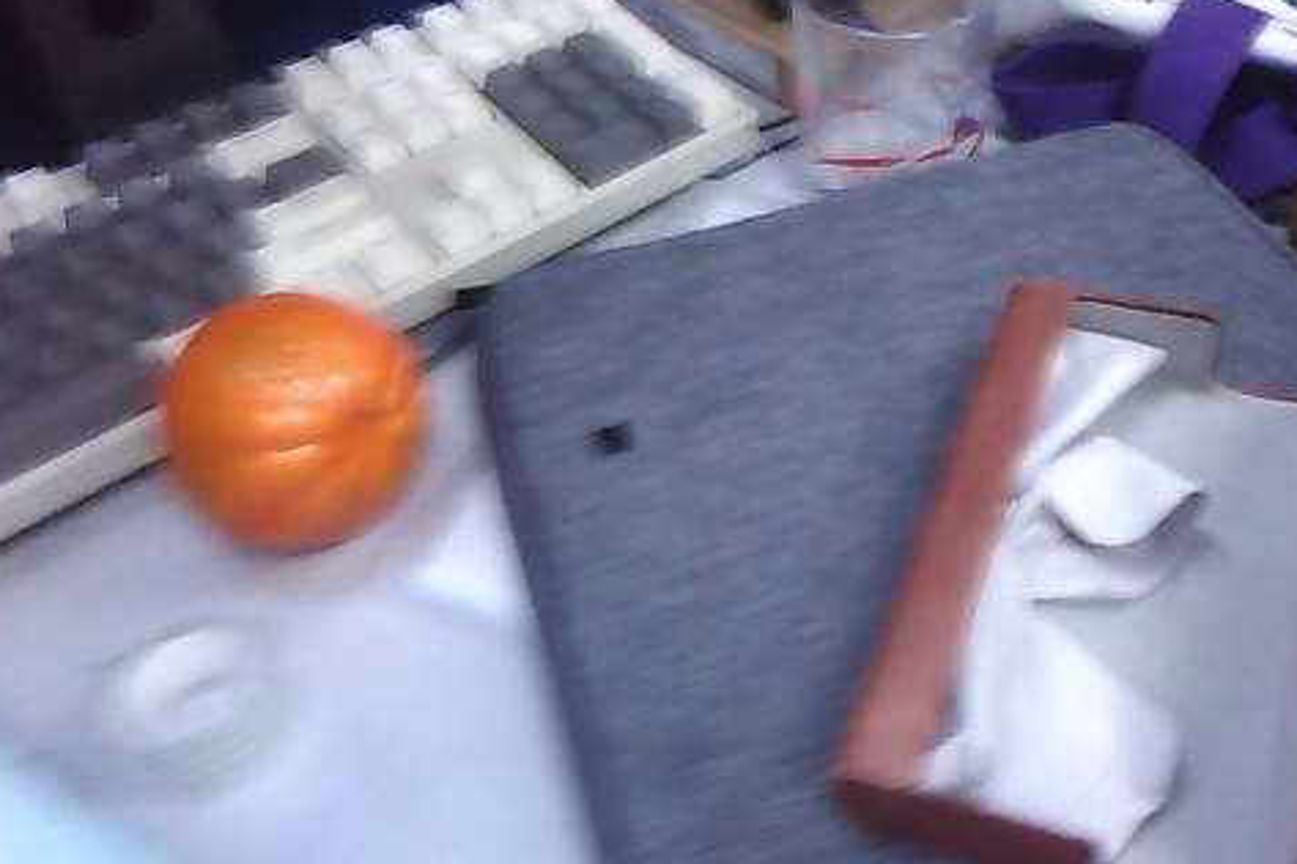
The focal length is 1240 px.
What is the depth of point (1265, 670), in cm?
31.2
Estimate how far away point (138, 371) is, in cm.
40.1
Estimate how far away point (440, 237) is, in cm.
45.1
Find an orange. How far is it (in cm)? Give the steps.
Pixel: (294, 396)
Opposite edges: (220, 524), (363, 310)
Span in the image = √((363 − 220)² + (524 − 310)²) = 257 px
Physical span ≈ 7.5 cm
Distance = focal length × physical span ÷ span in the image = 1240 × 7.5 ÷ 257 = 36.2 cm
